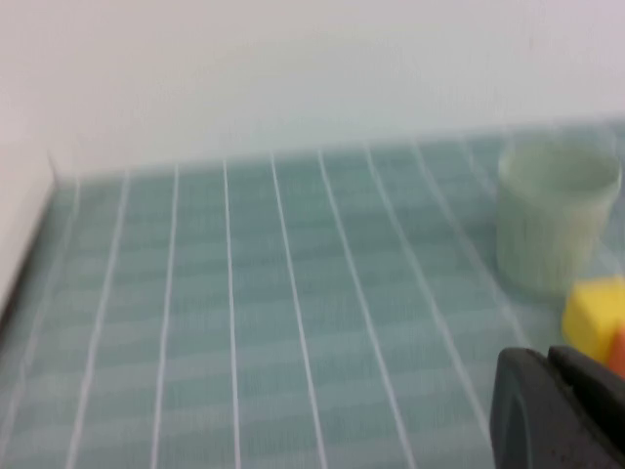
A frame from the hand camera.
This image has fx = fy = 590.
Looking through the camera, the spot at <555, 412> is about 8.8 centimeters away.
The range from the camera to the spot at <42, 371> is 41.8 centimeters.
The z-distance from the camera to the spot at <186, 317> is 45.3 centimeters.
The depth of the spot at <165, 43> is 57.3 centimeters.
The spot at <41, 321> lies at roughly 45.9 centimeters from the camera.
